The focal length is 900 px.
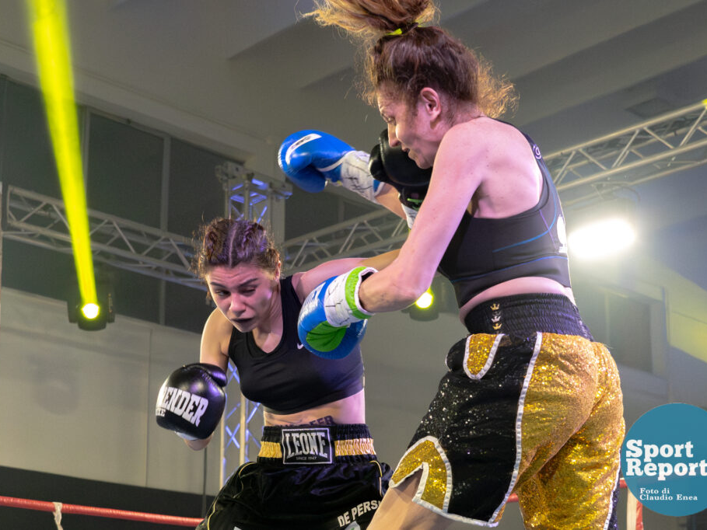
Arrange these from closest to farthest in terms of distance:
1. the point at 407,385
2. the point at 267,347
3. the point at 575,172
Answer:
the point at 267,347
the point at 575,172
the point at 407,385

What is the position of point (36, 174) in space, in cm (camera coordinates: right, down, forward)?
(-217, -62, 615)

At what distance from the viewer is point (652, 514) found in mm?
8913

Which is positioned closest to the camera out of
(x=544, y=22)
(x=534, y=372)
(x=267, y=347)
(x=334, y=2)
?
(x=534, y=372)

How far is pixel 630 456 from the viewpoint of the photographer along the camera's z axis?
3.29m

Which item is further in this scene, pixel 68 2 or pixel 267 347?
pixel 68 2

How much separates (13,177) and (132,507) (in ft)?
7.96

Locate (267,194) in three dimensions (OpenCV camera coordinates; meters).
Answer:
(-0.55, -0.44, 5.68)

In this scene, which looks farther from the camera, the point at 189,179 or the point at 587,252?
the point at 189,179

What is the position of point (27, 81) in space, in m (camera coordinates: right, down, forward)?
(-2.21, -1.25, 6.09)

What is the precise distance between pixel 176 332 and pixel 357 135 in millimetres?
2230

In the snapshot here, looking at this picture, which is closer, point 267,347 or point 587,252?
point 267,347

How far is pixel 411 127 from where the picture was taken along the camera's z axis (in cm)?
137

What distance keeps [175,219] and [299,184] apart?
199 inches

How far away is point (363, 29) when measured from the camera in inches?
59.2

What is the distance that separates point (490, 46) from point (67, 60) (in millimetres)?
3001

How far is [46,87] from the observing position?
6107 millimetres

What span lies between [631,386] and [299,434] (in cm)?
742

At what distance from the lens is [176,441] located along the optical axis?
22.1ft

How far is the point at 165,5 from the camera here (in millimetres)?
6349

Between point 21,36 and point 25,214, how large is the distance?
1.18m

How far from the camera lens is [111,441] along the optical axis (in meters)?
6.38

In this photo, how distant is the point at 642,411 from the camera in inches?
353
